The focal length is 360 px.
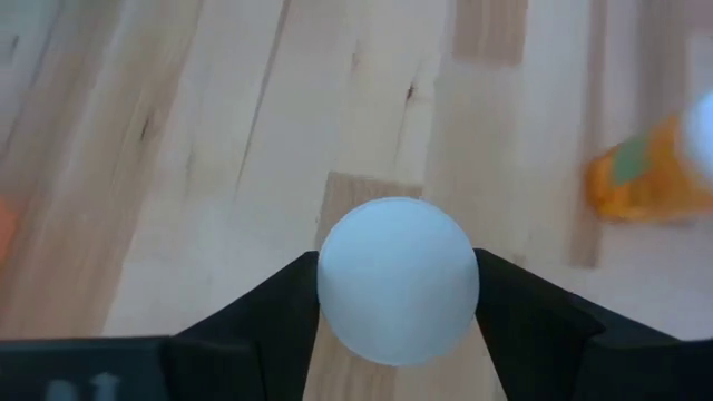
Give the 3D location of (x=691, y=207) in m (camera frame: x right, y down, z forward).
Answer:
(0.121, 0.001, 0.130)

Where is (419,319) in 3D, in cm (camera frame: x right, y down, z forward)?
(1.5, 3.0, 9.3)

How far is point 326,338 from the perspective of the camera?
16.2 cm

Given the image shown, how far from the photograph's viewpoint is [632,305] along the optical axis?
0.537 feet

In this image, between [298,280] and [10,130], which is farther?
[10,130]

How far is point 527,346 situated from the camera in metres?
0.074

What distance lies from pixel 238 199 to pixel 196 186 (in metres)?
0.023

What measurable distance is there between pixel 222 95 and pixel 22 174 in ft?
0.350

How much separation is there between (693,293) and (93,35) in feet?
1.084

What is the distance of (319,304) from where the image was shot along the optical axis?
0.098m

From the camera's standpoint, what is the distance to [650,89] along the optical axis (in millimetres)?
187

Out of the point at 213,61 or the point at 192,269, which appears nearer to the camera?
the point at 192,269

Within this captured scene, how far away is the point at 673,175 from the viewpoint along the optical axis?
12.7 centimetres

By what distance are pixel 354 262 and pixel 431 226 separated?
0.90 inches

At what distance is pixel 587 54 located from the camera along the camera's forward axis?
0.628ft

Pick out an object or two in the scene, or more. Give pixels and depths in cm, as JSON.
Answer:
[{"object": "round white cap", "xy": [398, 277], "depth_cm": 9.5}]

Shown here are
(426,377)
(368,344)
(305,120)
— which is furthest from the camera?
(305,120)

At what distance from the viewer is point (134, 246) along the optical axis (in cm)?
17.2
